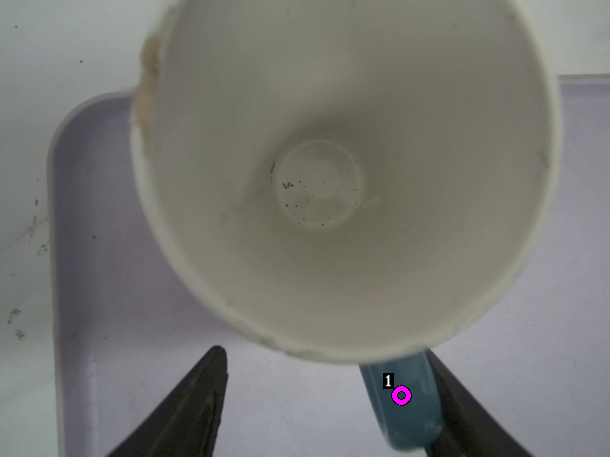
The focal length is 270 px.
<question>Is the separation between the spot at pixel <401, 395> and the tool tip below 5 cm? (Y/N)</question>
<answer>Y</answer>
